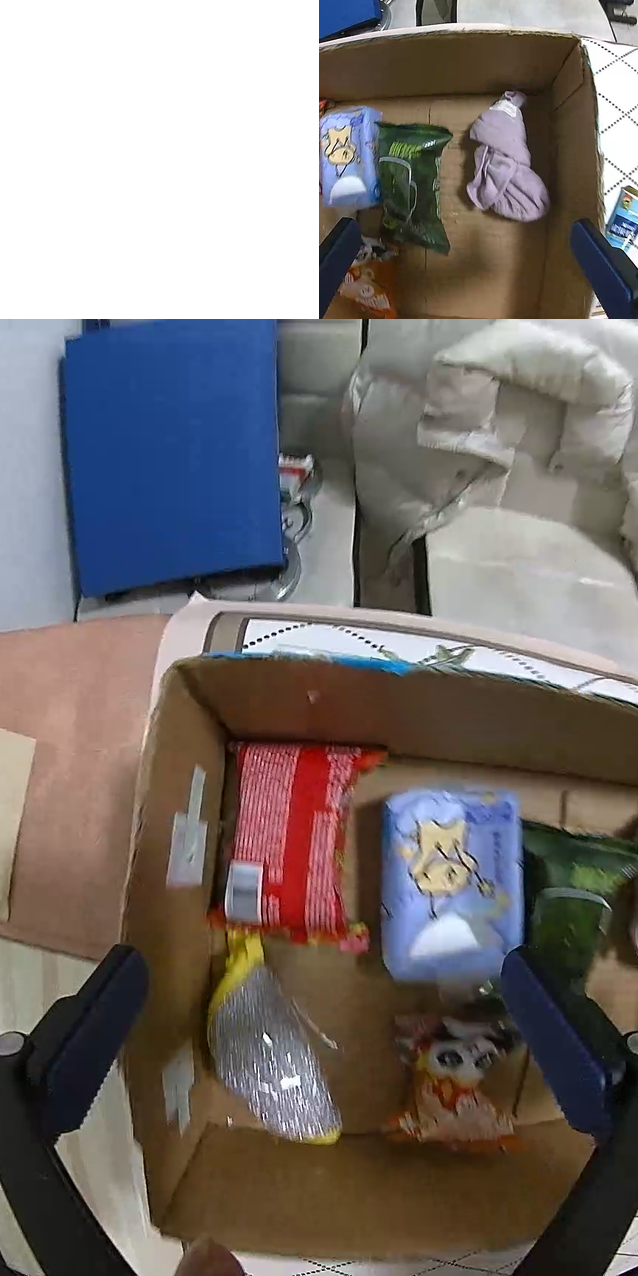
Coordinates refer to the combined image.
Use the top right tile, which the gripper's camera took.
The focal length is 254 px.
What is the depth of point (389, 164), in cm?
20.2
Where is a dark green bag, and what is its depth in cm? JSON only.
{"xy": [410, 180], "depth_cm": 19.6}
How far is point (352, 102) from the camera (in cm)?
26.5
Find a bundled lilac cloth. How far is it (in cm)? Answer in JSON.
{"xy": [503, 172], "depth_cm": 19.6}
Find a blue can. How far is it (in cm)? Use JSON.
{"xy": [628, 218], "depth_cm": 21.4}
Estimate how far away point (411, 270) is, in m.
0.242
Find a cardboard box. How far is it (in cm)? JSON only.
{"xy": [573, 131], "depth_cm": 17.2}
